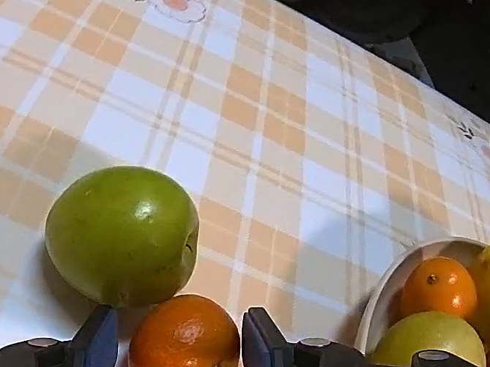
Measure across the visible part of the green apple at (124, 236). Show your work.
Physical size ≈ 4.8 cm
Edges: (44, 230), (197, 243)
Size in the image = √((197 − 44)² + (243 − 230)²) = 154 px
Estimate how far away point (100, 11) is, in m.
0.279
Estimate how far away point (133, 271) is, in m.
0.155
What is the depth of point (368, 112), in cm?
32.7
